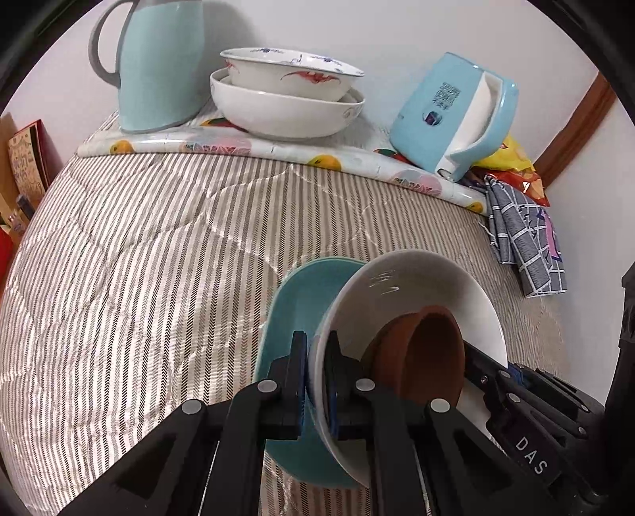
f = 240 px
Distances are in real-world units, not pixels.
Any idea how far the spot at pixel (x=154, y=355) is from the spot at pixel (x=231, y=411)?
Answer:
roughly 111 mm
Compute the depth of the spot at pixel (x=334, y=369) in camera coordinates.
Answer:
Around 86 mm.
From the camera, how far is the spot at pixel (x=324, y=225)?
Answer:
The depth is 222 mm.
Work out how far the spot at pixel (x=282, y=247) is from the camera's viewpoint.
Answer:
The depth is 198 mm.
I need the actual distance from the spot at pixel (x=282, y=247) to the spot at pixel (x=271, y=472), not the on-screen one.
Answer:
It's about 170 mm.
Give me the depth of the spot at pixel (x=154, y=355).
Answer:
Roughly 135 mm.
